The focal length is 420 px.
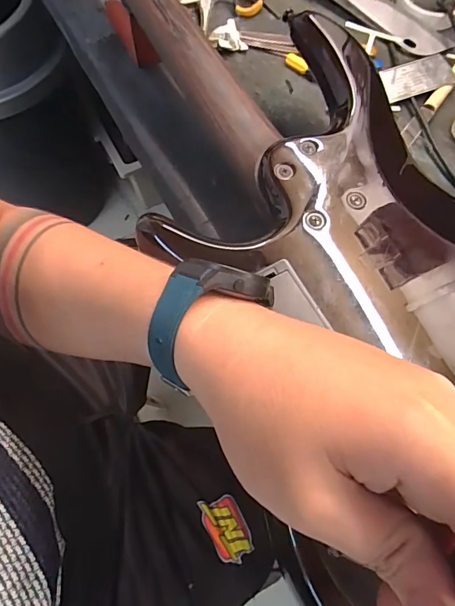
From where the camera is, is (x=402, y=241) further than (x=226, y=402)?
Yes

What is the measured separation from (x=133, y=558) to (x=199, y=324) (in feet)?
1.070

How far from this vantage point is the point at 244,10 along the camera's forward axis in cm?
52.9

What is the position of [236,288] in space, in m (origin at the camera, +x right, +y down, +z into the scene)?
(0.005, -0.008, 0.207)

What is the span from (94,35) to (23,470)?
49.8cm

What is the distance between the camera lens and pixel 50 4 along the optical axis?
0.557 m

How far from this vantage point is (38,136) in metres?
1.087

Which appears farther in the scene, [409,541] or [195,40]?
[195,40]

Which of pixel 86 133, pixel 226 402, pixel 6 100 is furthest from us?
pixel 86 133

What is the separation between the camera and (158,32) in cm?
40.4

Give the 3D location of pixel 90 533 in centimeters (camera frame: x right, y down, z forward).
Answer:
(-12.4, 21.1, 39.8)

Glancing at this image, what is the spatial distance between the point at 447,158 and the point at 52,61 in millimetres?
713

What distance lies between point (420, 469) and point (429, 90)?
1.608 feet

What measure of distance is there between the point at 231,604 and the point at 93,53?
64.5cm

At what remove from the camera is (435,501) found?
0.425ft

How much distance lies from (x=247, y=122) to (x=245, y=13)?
0.867ft

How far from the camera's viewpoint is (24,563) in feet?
0.972

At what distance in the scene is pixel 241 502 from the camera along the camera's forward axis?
0.465m

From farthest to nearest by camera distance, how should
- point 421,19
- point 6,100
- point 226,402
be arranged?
point 6,100 > point 421,19 > point 226,402

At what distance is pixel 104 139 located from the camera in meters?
1.114

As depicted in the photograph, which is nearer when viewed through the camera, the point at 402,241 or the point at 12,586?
the point at 12,586

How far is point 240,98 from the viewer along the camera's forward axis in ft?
1.255

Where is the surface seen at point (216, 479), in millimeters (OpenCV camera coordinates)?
(-11, 195, 474)
